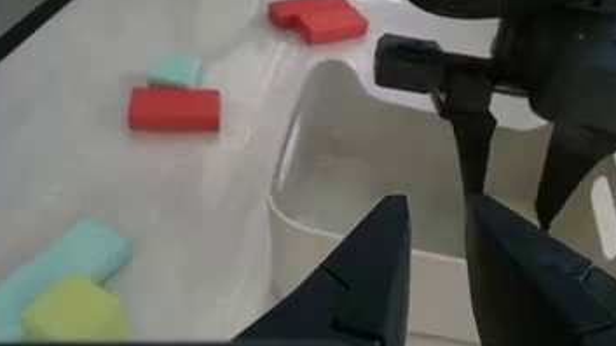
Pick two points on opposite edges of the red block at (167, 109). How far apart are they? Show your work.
Actual span ≈ 5.8 cm
Endpoints: (130, 109), (219, 109)
Span in pixels = 219 - 130 = 89 px
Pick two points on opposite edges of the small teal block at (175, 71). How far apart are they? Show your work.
Actual span ≈ 3.4 cm
Endpoints: (150, 71), (199, 71)
Span in pixels = 199 - 150 = 49 px
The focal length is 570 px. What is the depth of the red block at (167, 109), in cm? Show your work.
Depth = focal length · actual span / span in pixels = 570 · 5.8 / 89 = 37.1 cm
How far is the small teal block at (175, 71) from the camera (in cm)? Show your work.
Depth = focal length · actual span / span in pixels = 570 · 3.4 / 49 = 39.6 cm
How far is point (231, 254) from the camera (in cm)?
33.1
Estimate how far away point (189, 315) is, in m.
0.298
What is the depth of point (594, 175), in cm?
35.9
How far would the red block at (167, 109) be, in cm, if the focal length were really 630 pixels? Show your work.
Depth = focal length · actual span / span in pixels = 630 · 5.8 / 89 = 41.1 cm
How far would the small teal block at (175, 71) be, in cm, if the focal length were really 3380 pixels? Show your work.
Depth = focal length · actual span / span in pixels = 3380 · 3.4 / 49 = 234.5 cm
